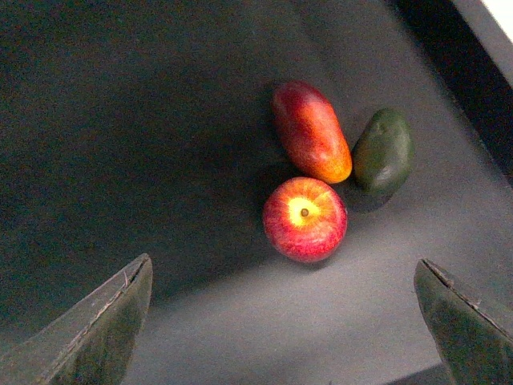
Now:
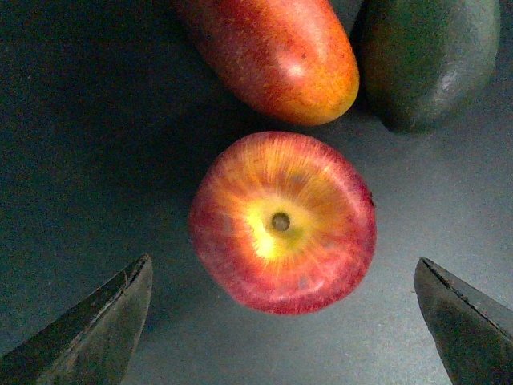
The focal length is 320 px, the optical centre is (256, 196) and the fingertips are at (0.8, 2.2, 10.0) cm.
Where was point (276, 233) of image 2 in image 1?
[302, 216]
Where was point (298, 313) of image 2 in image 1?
[305, 251]
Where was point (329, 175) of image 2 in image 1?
[328, 194]
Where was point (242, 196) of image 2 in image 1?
[291, 196]
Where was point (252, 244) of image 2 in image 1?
[290, 217]
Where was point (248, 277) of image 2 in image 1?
[286, 229]
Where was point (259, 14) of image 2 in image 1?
[311, 131]
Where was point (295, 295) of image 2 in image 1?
[305, 242]
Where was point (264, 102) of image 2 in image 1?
[306, 166]
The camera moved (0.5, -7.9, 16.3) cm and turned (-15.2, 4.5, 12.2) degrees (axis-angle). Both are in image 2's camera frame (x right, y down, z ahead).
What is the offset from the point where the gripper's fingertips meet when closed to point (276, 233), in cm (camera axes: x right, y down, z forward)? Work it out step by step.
Same point in image 1: (302, 216)
Lens distortion: small
With the camera's turn undone = (302, 216) rotated by (15.2, -4.5, -12.2) degrees = (271, 123)
Shift in y = 123 - 233 = -110 px
Pixels from centre = 123 - 196 = -73 px
Depth = (focal length × move down - pixels from centre × move ahead) / shift = (320 × (-7.9) - (-73) × 16.3) / (-110) = (-2528 - (-1189.9)) / (-110) = -1338.1 / (-110) = 12.2 cm
Right of the camera = (x - centre x) × depth / focal length = (276 - 256) × 12.2 / 320 = 0.8 cm
Down from the camera = (y - centre y) × depth / focal length = (233 - 196) × 12.2 / 320 = 1.4 cm
From the fingertips = (right, down, depth) - fingertips = (0.8, 1.4, 12.2) - (0.8, 2.2, 10.0) = (0.0, -0.8, 2.2) cm
Would closing now pinch that exact spot? no
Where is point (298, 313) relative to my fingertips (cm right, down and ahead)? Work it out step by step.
Same point in image 1: (305, 251)
Lens distortion: small
With the camera's turn undone = (305, 251) rotated by (15.2, -4.5, -12.2) degrees = (281, 157)
Shift in y = 157 - 313 = -156 px
Pixels from centre = 157 - 196 = -39 px
Depth = (focal length × move down - pixels from centre × move ahead) / shift = (320 × (-7.9) - (-39) × 16.3) / (-156) = (-2528 - (-635.7)) / (-156) = -1892.3 / (-156) = 12.1 cm
Right of the camera = (x - centre x) × depth / focal length = (298 - 256) × 12.1 / 320 = 1.6 cm
Down from the camera = (y - centre y) × depth / focal length = (313 - 196) × 12.1 / 320 = 4.4 cm
From the fingertips = (right, down, depth) - fingertips = (1.6, 4.4, 12.1) - (0.8, 2.2, 10.0) = (0.8, 2.2, 2.1) cm
Would closing now pinch that exact spot? no
